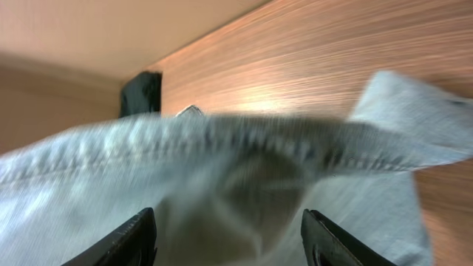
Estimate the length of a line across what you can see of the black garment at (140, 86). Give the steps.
Actual span ≈ 12.1 cm
Edge pixels: (140, 112), (141, 72)
Span in the image = √((141 - 140)² + (112 - 72)²) = 40 px
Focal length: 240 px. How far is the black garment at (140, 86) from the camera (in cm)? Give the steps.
Depth = focal length · actual span / span in the image = 240 · 12.1 / 40 = 72.6 cm
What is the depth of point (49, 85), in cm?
86.1
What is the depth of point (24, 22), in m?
0.52
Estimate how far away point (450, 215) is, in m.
0.20
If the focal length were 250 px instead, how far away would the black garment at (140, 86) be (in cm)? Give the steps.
Depth = focal length · actual span / span in the image = 250 · 12.1 / 40 = 75.6 cm
